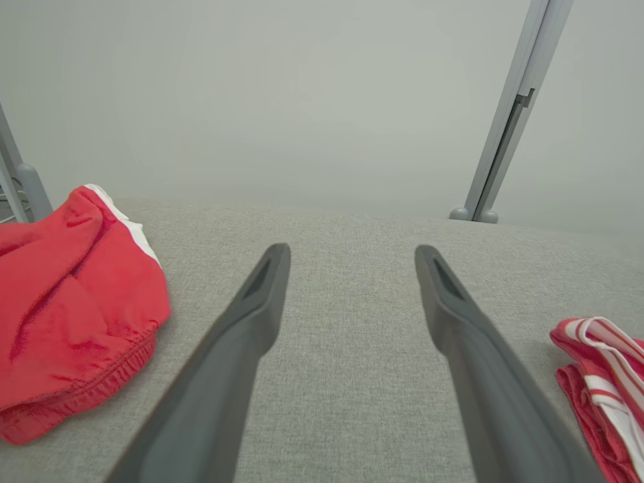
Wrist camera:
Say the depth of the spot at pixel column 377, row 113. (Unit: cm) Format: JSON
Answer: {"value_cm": 61.2}
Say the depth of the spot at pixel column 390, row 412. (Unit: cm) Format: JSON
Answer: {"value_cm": 20.2}
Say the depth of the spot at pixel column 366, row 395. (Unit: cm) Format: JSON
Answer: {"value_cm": 21.1}
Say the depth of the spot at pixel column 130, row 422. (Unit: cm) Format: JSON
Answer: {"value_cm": 20.1}
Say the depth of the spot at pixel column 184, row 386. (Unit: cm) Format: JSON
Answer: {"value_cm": 6.4}
